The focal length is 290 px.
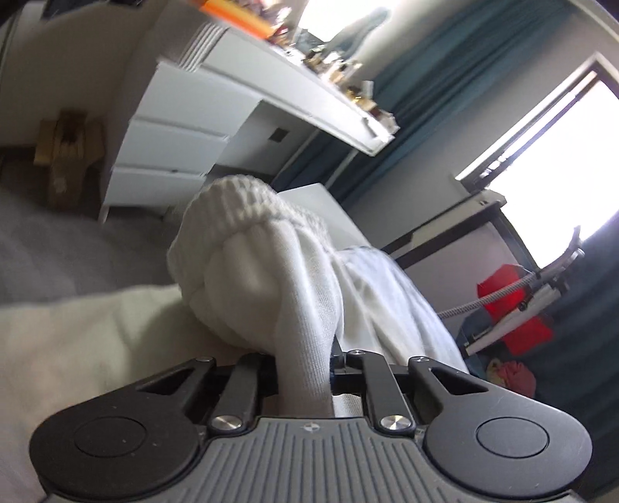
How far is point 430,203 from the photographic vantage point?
152.2 cm

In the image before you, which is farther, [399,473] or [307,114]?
[307,114]

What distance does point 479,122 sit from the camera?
133.1 cm

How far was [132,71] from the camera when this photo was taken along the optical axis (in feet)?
2.005

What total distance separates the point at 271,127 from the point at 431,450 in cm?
162.9

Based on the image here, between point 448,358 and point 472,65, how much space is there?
1.756 metres

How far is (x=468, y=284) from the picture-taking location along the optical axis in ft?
4.606

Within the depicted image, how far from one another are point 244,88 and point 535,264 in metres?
1.575

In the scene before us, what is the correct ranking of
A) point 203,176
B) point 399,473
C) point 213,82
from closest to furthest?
point 399,473 → point 213,82 → point 203,176

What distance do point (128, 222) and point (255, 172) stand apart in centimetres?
95.9

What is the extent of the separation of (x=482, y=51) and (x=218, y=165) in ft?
5.803

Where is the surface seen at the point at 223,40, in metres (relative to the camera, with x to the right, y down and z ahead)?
(-0.225, -0.578, 0.542)

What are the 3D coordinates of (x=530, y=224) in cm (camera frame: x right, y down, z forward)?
(123.1, -23.9, 127.3)

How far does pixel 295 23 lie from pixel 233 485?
4.146ft

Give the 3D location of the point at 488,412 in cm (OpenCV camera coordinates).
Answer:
(4.5, 3.7, 5.6)

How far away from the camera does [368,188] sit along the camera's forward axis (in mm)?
1647

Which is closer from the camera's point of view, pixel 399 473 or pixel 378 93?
pixel 399 473

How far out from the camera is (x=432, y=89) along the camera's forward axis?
1345mm

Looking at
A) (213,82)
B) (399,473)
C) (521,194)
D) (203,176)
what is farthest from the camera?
(521,194)

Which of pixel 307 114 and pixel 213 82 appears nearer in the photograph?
pixel 213 82

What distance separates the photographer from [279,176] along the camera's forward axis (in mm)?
1789

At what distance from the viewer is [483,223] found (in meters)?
0.706

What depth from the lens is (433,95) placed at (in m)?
1.355
